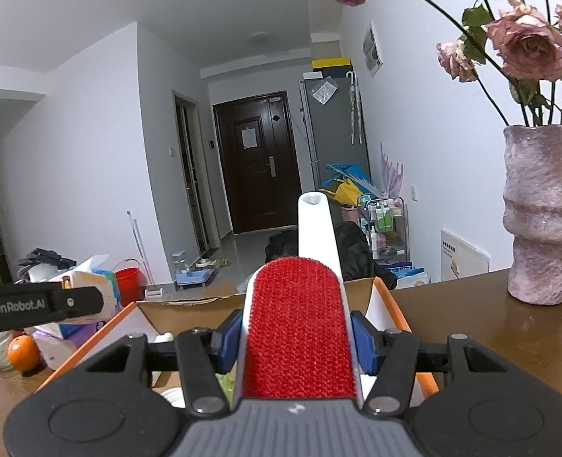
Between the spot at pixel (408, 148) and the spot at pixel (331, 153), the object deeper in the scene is the spot at pixel (331, 153).
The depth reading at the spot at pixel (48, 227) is 9 ft.
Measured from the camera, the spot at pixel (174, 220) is 10 ft away.
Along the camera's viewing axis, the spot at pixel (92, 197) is 8 ft out.
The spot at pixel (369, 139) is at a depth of 9 ft.
